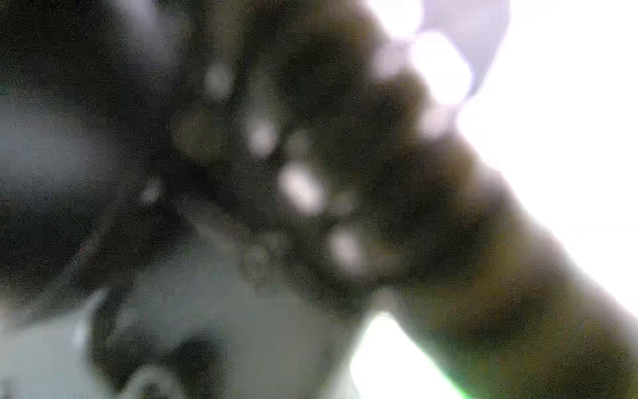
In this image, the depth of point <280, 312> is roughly 58mm.
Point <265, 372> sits 54mm from the camera.
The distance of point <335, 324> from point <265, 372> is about 20mm.
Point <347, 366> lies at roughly 62mm from the camera.
